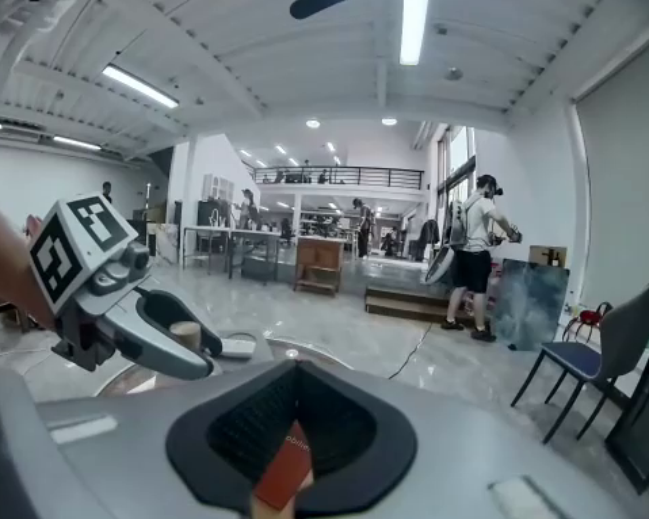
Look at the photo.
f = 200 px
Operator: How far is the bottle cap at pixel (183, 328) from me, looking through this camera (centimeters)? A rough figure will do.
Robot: 17 centimeters.
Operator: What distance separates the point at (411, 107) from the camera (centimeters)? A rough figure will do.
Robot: 243 centimeters.
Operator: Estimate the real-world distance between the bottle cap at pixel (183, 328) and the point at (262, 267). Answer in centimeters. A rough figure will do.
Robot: 310 centimeters.
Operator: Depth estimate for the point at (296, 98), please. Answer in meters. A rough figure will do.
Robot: 2.65 meters.
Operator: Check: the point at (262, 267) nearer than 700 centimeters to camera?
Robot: Yes.
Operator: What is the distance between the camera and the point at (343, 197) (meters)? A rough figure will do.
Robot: 5.51 meters.
